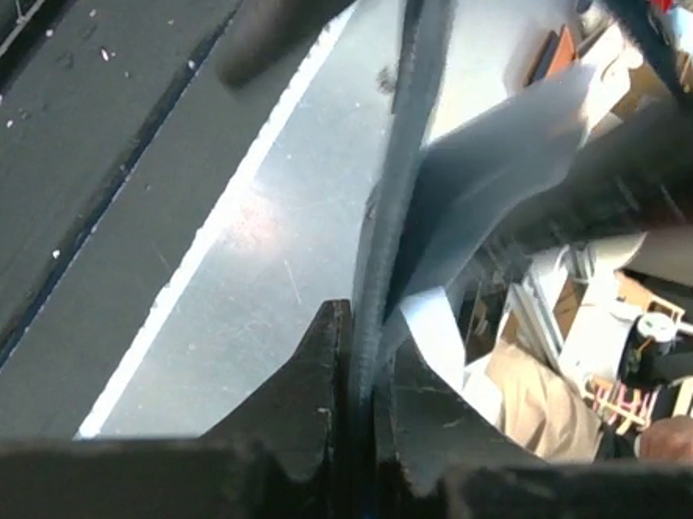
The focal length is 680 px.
So how far away from us is the point at (33, 343) in this picture?
A: 9.6 centimeters
B: 27.5 centimeters
C: 13.6 centimeters
D: 19.3 centimeters
B: 27.5 centimeters

What's the depth to the point at (186, 158)?
A: 18.8 centimeters
B: 31.1 centimeters
B: 31.1 centimeters

Is the point at (157, 369) less than 10 centimeters out from the lens?
A: Yes
B: No
B: No

